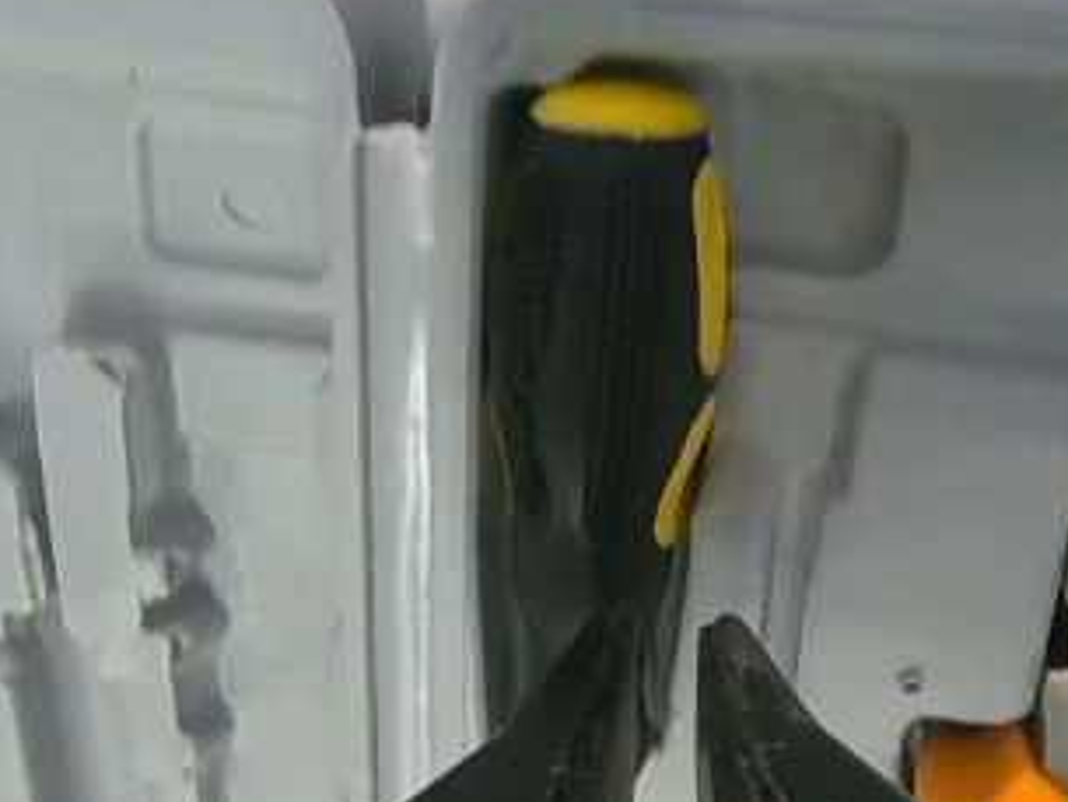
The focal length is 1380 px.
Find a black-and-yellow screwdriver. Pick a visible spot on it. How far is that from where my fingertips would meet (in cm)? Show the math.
Where the fingertips would meet: pixel (664, 646), depth ~ 14.9 cm
Black-and-yellow screwdriver: pixel (607, 222), depth ~ 13.6 cm
Ahead = object depth - fingertip depth = 13.6 - 14.9 = -1.3 cm
Right of the fingertips ~ -0.6 cm
Down from the fingertips ~ -4.4 cm
Distance = sqrt(ahead**2 + right**2 + down**2) = sqrt((-1.3)**2 + (-0.6)**2 + (-4.4)**2) = 4.6 cm
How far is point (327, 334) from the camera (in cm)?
16.9
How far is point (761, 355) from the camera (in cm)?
15.3
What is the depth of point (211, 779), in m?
0.202
